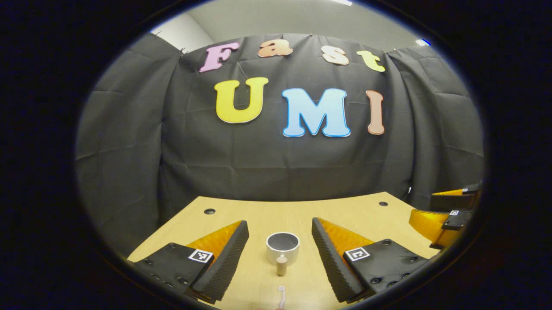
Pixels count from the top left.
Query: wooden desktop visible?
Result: yes
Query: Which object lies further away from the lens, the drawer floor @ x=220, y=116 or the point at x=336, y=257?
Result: I can't see the drawer floor here.
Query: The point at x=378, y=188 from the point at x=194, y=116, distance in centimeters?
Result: Somewhere around 124.7 centimeters.
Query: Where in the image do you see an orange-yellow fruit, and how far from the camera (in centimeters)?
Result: I can't tell, because I don't see any orange-yellow fruit.
